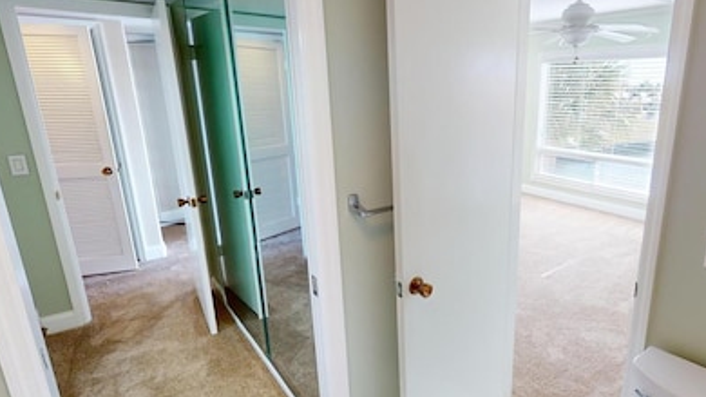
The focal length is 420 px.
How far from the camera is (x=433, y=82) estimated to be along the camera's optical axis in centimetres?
129

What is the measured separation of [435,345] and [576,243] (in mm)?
3030

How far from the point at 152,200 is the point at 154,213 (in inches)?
4.5

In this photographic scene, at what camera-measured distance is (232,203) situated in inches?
107

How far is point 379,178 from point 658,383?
1.04 metres

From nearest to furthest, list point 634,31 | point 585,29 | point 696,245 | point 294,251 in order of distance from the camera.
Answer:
point 696,245 < point 294,251 < point 585,29 < point 634,31

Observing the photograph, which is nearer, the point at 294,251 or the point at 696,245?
the point at 696,245

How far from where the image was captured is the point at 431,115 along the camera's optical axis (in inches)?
51.5

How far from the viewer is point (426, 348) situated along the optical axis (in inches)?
58.4

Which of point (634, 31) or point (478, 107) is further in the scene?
point (634, 31)

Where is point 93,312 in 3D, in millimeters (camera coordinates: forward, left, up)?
(3340, 1708, -789)

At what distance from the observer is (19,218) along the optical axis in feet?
9.71

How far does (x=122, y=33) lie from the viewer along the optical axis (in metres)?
3.74

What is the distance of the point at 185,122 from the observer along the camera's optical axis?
2.63 meters

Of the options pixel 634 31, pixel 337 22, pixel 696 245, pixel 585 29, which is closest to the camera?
pixel 696 245

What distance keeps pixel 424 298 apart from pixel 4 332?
3.39 feet

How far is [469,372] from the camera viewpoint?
167 centimetres

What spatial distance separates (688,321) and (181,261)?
3926mm

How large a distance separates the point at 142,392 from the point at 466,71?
2.25 meters

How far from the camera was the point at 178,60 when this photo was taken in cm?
270

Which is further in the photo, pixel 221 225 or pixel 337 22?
pixel 221 225

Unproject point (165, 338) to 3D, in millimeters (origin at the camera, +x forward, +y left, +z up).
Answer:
(2897, 1096, -863)

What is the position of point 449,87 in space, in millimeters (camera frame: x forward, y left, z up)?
(1337, -325, 357)
